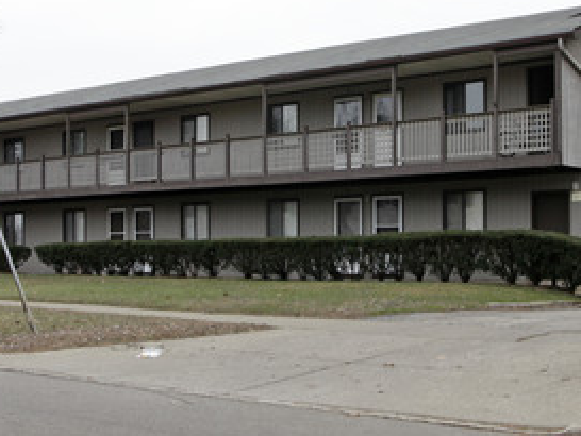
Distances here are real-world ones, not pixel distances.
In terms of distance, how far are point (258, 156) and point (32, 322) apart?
1373 cm

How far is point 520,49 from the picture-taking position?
23.7 metres

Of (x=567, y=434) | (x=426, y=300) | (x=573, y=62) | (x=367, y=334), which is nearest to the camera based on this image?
(x=567, y=434)

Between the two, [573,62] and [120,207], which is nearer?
[573,62]

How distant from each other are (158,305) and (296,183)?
877cm

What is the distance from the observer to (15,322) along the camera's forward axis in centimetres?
1665

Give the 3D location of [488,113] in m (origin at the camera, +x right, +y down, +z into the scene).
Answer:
(4.60, -2.42, 23.39)

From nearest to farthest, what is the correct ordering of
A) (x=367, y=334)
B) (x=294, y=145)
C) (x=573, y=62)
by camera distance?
(x=367, y=334) < (x=573, y=62) < (x=294, y=145)

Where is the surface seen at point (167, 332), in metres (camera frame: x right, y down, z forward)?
(-1.80, 1.67, 15.23)

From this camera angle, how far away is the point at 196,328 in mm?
15523

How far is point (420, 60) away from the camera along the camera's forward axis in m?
24.6

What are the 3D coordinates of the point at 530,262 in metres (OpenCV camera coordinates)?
(5.12, 0.95, 21.62)

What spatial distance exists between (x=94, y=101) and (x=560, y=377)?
26.6 meters

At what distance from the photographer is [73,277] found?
102ft

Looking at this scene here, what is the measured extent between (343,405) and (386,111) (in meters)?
18.3

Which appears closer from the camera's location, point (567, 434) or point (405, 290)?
point (567, 434)

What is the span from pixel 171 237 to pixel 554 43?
14673 mm

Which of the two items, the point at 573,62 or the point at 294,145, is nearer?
the point at 573,62

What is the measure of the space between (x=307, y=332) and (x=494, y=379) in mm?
4774

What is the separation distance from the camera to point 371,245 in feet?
78.4

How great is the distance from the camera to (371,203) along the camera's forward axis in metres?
27.3

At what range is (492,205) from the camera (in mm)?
24996

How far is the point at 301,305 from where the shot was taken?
1828cm
